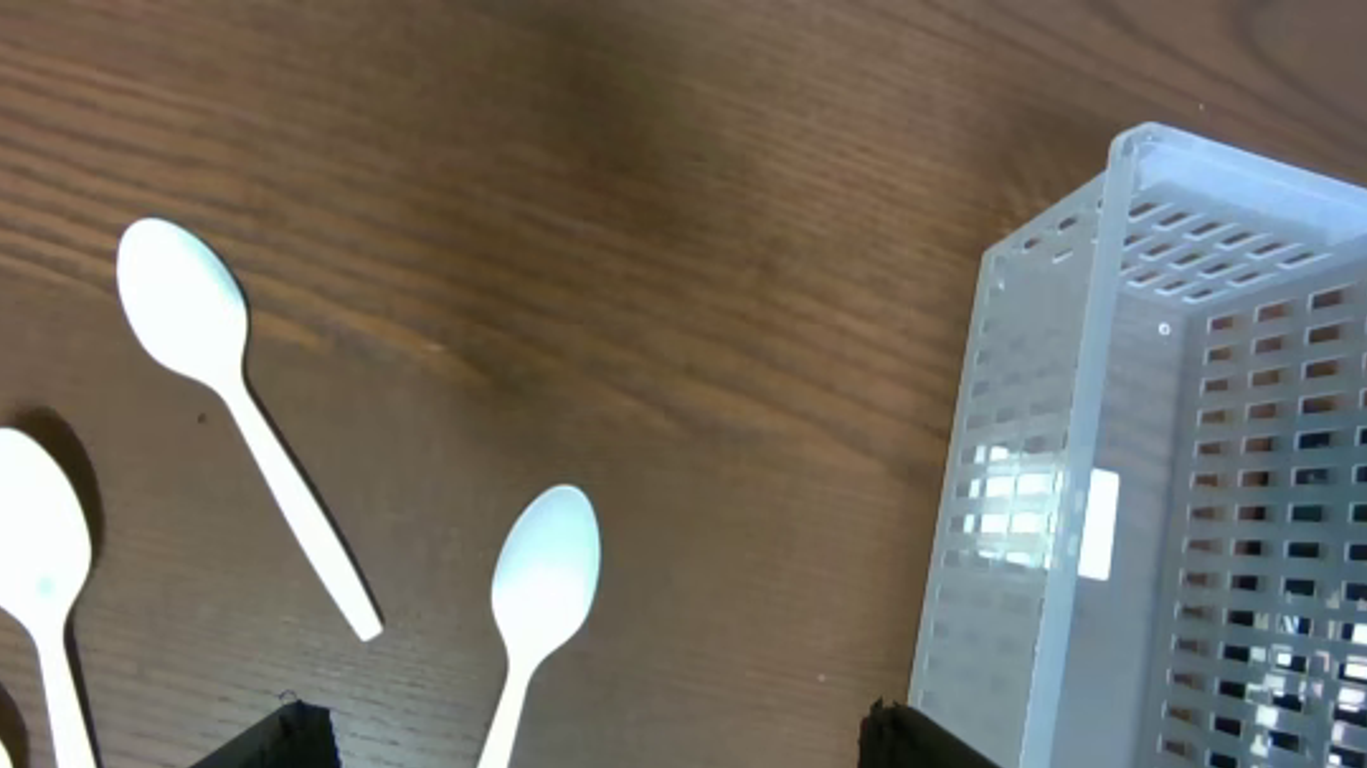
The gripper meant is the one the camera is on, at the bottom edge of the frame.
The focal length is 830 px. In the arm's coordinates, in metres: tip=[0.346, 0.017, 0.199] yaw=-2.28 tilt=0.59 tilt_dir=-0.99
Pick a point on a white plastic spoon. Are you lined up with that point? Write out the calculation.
White plastic spoon: at (546, 571)
Spot straight below the gripper: (483, 608)
Error right in the picture ≈ 0.022 m
Error up in the picture ≈ 0.014 m
Picture right, in the arm's axes = (cos(yaw), sin(yaw)) = (cos(-2.28), sin(-2.28)) = (-0.651, -0.759)
Picture up, in the arm's axes = (-sin(yaw), cos(yaw)) = (0.759, -0.651)
Move = error right * picture right + error up * picture up = 0.022 * (-0.651, -0.759) + 0.014 * (0.759, -0.651) = (-0.004, -0.026) m
Target = tip + move = (0.346, 0.017) + (-0.004, -0.026) = (0.342, -0.009) m
Distance to move = sqrt((-0.004)^2 + (-0.026)^2) = 0.026 m
Lined up (within 0.02 m)? 0.026 >= 0.02, so no
